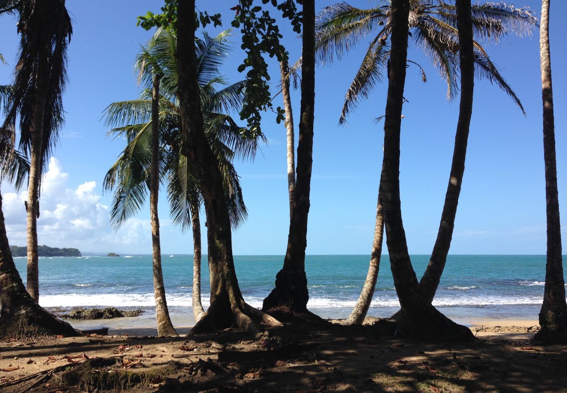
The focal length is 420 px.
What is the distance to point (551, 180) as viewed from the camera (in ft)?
22.2

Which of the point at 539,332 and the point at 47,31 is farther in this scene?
the point at 47,31

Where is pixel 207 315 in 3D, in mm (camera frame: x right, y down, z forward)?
(-1109, 1726, 6188)

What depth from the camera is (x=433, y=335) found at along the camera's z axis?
5.42 m

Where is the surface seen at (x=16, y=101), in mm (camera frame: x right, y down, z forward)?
(-4962, -1762, 7887)

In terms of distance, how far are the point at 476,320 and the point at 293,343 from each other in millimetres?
15660

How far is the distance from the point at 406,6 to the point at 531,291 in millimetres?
31879

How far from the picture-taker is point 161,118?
12.4 metres

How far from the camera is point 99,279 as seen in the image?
160 feet

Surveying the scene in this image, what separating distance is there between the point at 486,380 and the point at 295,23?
18.3 ft

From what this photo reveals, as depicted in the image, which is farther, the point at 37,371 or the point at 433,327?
the point at 433,327

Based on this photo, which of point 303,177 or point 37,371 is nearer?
point 37,371

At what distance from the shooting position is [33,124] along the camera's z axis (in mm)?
8492

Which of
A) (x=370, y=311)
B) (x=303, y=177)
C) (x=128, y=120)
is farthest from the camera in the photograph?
(x=370, y=311)

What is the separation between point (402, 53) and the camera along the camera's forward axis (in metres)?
5.75

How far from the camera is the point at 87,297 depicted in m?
30.2

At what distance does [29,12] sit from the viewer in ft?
25.3

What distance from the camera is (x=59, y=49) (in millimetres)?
8016

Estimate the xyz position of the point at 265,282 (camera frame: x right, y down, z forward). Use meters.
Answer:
(-1.73, 8.43, 41.56)

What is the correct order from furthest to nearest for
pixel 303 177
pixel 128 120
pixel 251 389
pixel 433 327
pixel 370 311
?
pixel 370 311 → pixel 128 120 → pixel 303 177 → pixel 433 327 → pixel 251 389

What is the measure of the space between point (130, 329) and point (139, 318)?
4.24 metres

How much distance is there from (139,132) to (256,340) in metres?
8.84

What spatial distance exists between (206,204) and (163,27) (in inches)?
123
